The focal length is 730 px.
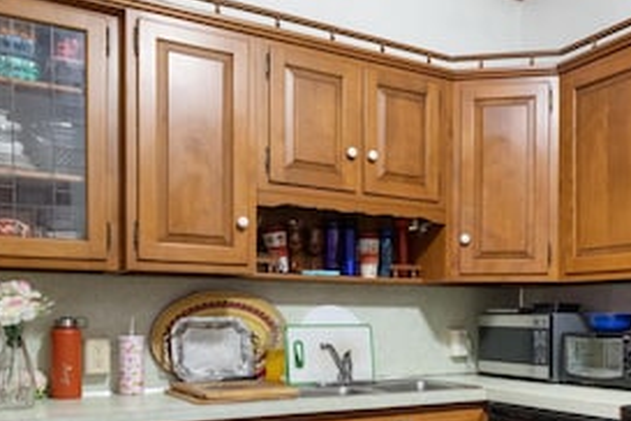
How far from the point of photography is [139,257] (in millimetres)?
2590

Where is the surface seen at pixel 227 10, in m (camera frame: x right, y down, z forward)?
(-0.31, -0.76, 3.12)

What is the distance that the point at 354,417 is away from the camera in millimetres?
2511

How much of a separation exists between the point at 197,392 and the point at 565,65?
74.3 inches

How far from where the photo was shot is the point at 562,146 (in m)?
2.90

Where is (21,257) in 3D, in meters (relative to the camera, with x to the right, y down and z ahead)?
(-0.88, 0.16, 2.50)

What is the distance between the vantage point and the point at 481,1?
362 cm

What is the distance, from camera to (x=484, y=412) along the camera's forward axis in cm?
270

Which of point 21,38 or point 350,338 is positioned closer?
point 21,38

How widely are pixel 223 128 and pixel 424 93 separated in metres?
0.84

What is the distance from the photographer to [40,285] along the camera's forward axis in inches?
110

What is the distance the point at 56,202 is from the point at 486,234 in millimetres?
1568

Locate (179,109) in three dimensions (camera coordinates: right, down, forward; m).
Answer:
(-0.44, -0.33, 2.70)

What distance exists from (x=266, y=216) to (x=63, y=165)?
2.58 feet

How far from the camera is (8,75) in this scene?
259 cm

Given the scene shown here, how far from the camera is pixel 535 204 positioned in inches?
115

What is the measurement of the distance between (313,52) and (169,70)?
53 centimetres

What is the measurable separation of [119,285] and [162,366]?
34cm

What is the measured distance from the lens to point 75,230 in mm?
2607

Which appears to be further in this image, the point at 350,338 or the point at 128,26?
the point at 350,338
